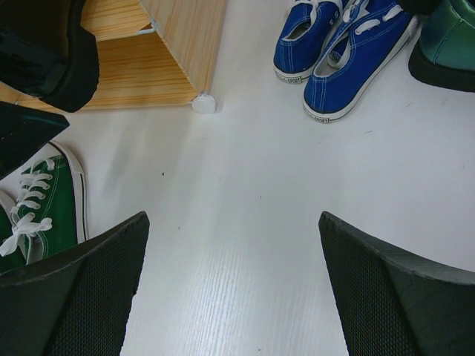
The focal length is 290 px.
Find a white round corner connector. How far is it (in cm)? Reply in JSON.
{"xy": [203, 104], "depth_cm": 43.5}
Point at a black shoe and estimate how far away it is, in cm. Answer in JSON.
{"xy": [48, 53], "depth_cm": 28.5}
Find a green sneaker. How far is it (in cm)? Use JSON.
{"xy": [48, 213], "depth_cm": 40.2}
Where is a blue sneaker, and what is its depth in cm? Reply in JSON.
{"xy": [375, 29], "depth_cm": 37.0}
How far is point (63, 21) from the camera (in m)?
0.312
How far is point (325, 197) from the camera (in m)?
0.362
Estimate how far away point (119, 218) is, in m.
0.429
